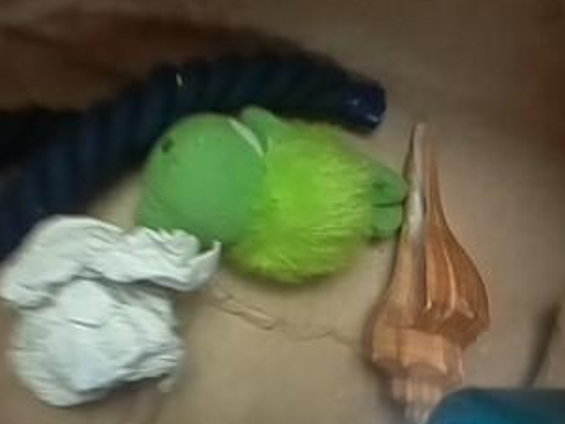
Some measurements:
In this photo, of the paper ball at (92, 308) and the green toy at (271, 194), the one closer to the camera is the paper ball.
The distance between the lens and the spot at pixel (222, 267) is 20 cm.
Subtracting the depth of the spot at pixel (276, 237) from that of the spot at pixel (267, 44) gives 3 cm.
